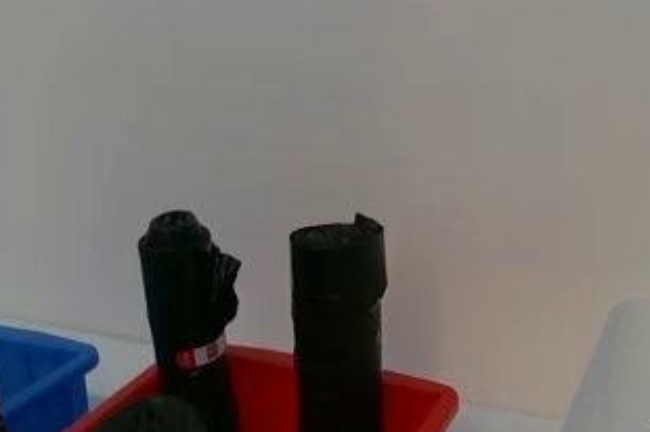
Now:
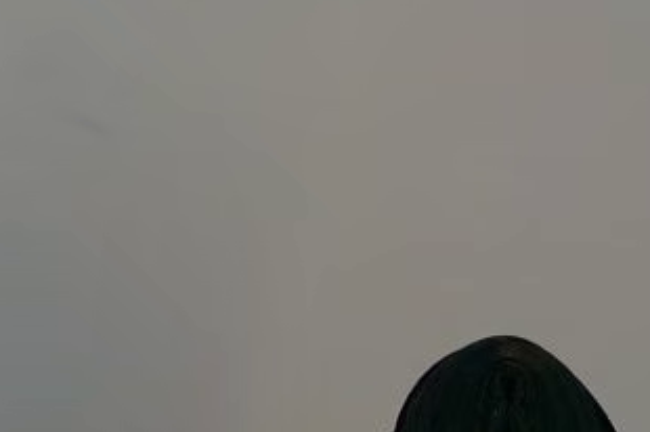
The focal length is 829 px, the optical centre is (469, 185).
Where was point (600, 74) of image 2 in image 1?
out of view
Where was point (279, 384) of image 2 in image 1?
[432, 68]
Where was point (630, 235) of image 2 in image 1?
out of view
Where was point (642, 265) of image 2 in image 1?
out of view
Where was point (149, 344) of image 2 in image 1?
[309, 58]
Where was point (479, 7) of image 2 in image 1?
out of view
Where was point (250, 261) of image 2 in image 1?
out of view
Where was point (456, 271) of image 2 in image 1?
out of view
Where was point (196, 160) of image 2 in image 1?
out of view
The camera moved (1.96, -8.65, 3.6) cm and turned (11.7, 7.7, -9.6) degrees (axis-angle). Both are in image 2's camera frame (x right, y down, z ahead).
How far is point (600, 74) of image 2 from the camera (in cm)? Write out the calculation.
Same point in image 1: out of view, so can't triangulate
Depth: about 40.2 cm
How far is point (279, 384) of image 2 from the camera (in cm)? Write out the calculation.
Same point in image 1: (432, 68)
Lens distortion: small
Corrected for the turn = (432, 68) rotated by (-11.7, -7.7, 9.6) degrees = (326, 223)
Parallax in y = 223 - 384 = -161 px
Pixels from centre = 223 - 185 = 38 px
Depth = (focal length * move down - pixels from centre * move ahead) / parallax = (829 * (-8.65) - 38 * 3.6) / (-161) = (-7170.85 - 136.8) / (-161) = -7307.65 / (-161) = 45.4 cm
